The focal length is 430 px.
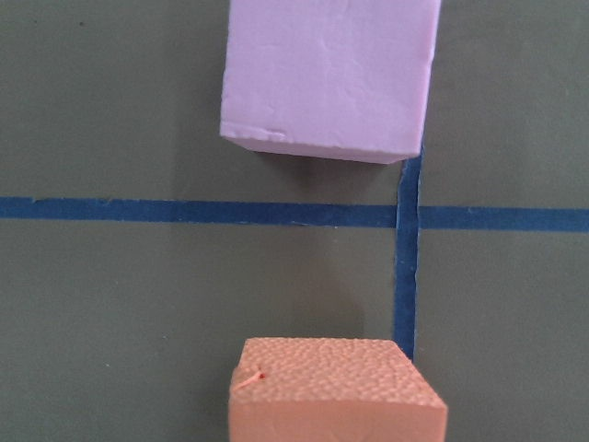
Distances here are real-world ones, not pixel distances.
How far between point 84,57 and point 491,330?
213 millimetres

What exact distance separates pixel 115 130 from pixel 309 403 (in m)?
0.141

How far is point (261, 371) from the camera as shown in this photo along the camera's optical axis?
0.133 meters

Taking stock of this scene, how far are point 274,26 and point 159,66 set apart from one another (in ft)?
0.263

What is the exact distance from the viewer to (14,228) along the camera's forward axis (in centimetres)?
19.3

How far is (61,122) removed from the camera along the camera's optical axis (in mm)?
188

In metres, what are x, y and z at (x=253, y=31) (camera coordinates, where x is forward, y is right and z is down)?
(0.125, -0.012, -0.056)

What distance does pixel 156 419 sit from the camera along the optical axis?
196 millimetres

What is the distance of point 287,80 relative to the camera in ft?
0.413

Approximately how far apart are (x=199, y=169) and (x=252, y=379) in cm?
9.6

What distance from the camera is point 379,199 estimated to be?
0.604 ft

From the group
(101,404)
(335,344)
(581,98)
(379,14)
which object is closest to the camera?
(379,14)

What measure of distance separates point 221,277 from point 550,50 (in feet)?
0.554

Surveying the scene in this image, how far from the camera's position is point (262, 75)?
0.414 feet

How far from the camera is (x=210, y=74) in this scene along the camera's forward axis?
0.184m

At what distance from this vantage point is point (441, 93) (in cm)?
18.0

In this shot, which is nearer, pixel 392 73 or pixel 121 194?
pixel 392 73

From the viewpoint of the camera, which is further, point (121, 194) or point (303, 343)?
point (121, 194)

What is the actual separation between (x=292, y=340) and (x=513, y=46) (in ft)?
0.490

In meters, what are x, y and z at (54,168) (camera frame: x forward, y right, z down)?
(0.190, -0.107, -0.024)

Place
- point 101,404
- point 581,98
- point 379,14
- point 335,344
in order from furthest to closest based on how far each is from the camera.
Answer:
point 101,404 → point 581,98 → point 335,344 → point 379,14

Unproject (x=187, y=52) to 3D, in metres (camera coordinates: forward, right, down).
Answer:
(0.183, -0.046, -0.073)
